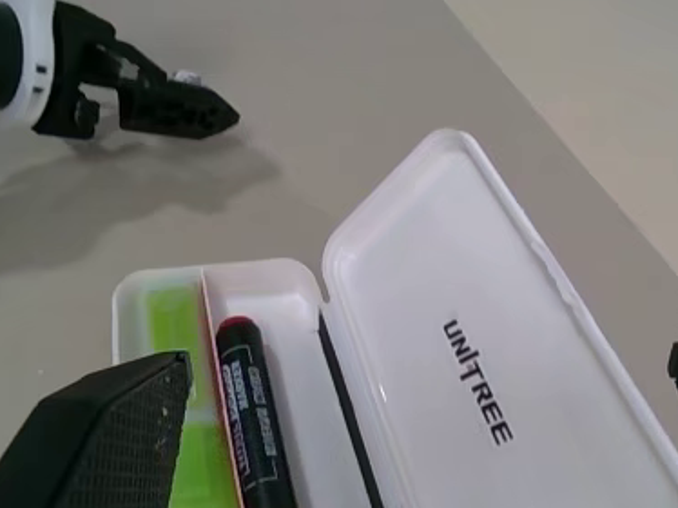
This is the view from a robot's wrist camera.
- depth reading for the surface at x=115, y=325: 0.291 m.
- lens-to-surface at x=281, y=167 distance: 0.423 m.
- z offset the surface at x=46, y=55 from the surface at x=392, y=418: 0.081 m.
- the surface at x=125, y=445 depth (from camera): 0.077 m.
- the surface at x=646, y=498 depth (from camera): 0.175 m.
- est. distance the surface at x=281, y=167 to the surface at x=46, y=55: 0.136 m.
